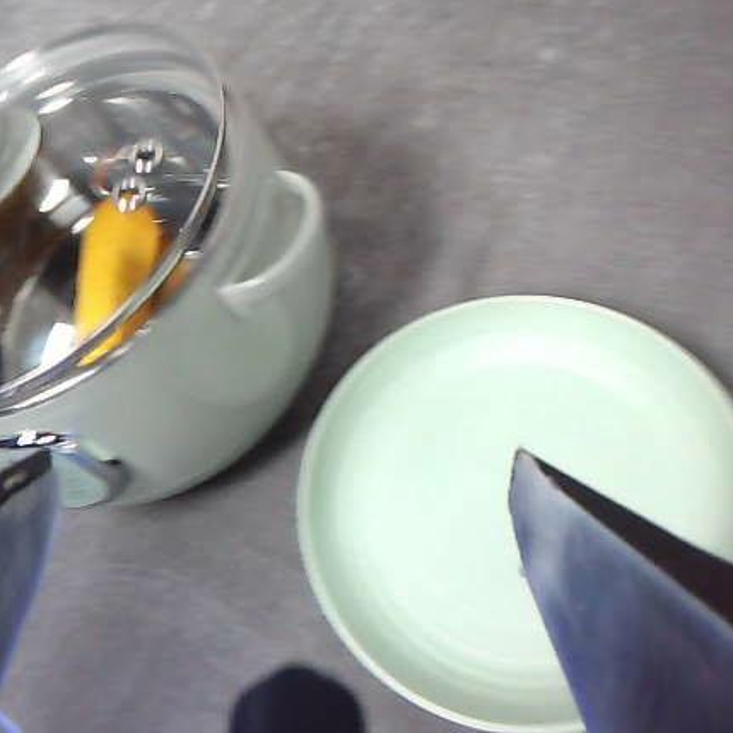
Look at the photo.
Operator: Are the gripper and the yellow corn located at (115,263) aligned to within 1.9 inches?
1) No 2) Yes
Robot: 1) No
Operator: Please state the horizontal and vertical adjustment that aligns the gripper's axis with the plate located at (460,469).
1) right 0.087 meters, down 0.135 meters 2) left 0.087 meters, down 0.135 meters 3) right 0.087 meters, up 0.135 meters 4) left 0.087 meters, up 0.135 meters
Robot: 1) right 0.087 meters, down 0.135 meters
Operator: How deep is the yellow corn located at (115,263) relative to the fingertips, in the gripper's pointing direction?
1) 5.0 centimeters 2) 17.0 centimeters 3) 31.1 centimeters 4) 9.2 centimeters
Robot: 3) 31.1 centimeters
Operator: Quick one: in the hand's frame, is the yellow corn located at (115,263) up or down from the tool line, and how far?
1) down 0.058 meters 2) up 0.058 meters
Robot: 1) down 0.058 meters
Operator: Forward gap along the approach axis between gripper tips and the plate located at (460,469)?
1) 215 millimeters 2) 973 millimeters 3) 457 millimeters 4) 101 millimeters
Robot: 1) 215 millimeters
